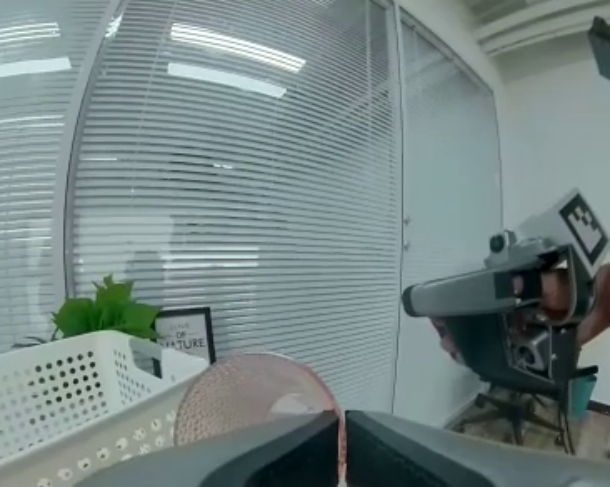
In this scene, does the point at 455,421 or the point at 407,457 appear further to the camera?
the point at 455,421

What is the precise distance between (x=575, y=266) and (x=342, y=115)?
0.927m

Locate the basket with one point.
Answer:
(0, 432)

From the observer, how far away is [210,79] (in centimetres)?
70.6

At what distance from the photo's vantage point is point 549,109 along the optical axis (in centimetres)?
136.5

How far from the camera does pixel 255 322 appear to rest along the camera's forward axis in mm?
722

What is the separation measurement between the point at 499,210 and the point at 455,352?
6.060 ft

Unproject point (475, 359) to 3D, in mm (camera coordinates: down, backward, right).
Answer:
(100, -176, 151)

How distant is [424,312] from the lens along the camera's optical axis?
0.533 feet

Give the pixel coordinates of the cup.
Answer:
[254, 399]

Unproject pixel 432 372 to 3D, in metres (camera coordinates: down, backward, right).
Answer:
(0.669, -1.092, 0.662)

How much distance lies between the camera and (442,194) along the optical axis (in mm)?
1164

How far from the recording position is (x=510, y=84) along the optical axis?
1.620 m

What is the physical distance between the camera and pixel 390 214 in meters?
0.992

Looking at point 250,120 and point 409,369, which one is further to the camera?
point 409,369

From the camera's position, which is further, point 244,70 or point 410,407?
point 410,407

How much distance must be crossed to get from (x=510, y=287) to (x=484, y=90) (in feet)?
7.146

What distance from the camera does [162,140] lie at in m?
0.644

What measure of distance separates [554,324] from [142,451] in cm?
34.9
